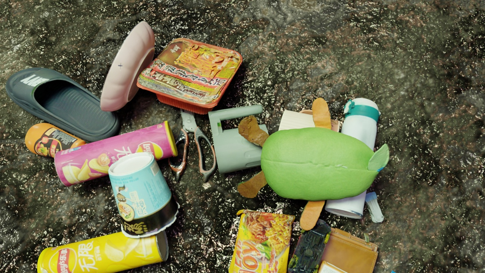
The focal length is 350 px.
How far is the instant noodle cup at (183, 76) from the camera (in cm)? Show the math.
Opposite edges: (159, 54), (225, 91)
Physical size across the view: about 15.3 cm
Size in pixels = sqrt((225 - 159)^2 + (91 - 54)^2) = 76 px
Depth = focal length * physical size / size in pixels = 350 * 15.3 / 76 = 70.5 cm
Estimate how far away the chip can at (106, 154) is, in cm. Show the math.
Opposite edges: (56, 170), (174, 137)
Physical size across the view: about 23.2 cm
Size in pixels = sqrt((174 - 56)^2 + (170 - 137)^2) = 123 px
Depth = focal length * physical size / size in pixels = 350 * 23.2 / 123 = 66.0 cm
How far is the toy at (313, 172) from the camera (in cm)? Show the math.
Opposite edges: (255, 144), (387, 145)
Physical size across the view: about 22.5 cm
Size in pixels = sqrt((387 - 255)^2 + (145 - 144)^2) = 132 px
Depth = focal length * physical size / size in pixels = 350 * 22.5 / 132 = 59.7 cm
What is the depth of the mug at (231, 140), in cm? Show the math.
Opposite edges: (235, 107), (235, 171)
Physical size across the view: about 12.1 cm
Size in pixels = 171 - 107 = 64 px
Depth = focal length * physical size / size in pixels = 350 * 12.1 / 64 = 66.2 cm
